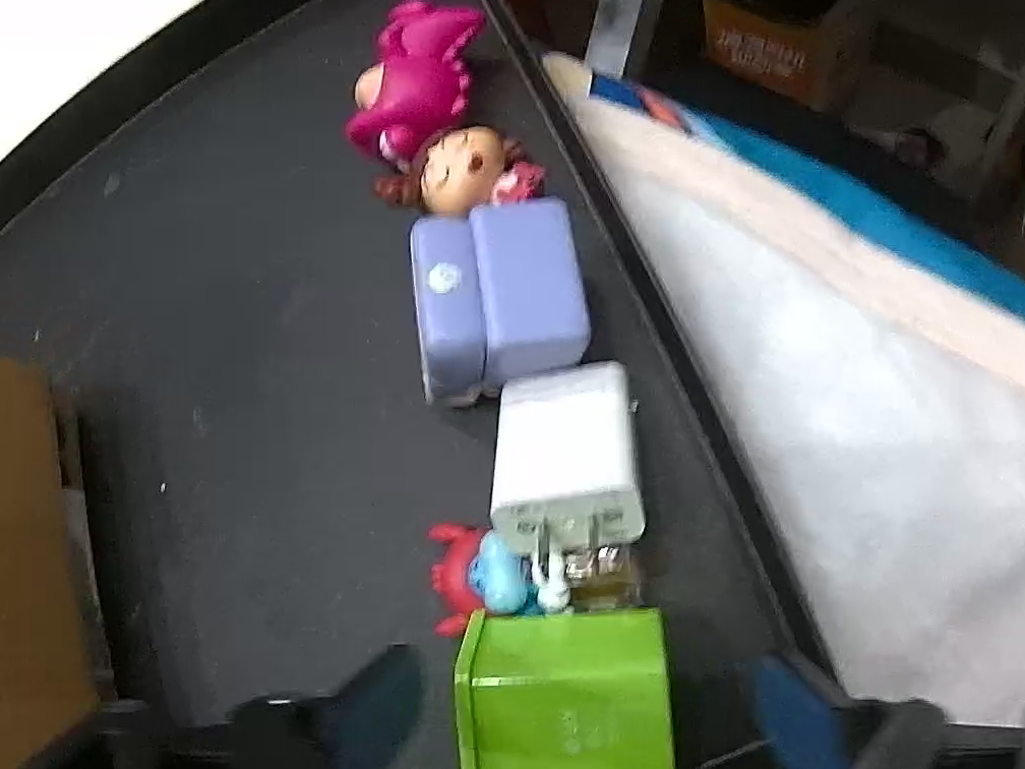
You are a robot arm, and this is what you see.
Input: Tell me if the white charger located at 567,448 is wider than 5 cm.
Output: no
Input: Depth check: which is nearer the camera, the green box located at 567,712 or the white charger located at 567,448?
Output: the green box
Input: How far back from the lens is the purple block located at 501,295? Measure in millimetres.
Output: 184 mm
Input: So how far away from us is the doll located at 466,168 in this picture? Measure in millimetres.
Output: 205 mm
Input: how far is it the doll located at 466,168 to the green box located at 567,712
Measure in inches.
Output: 5.9 in
